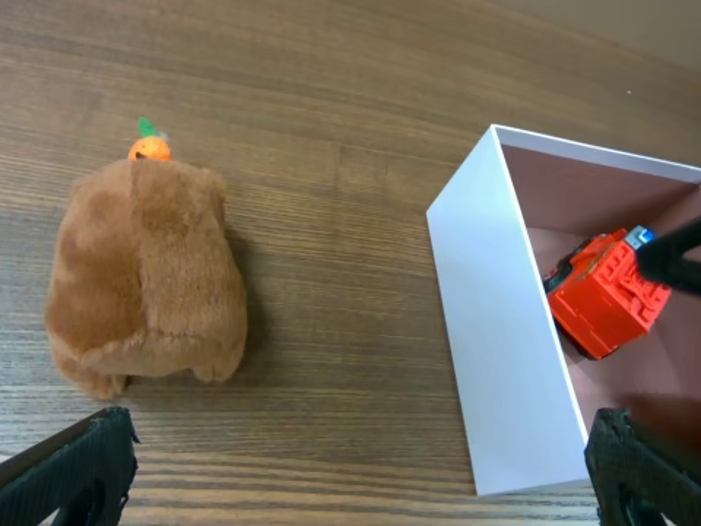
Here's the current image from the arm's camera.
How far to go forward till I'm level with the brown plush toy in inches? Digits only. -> 3.2
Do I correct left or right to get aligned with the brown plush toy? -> left
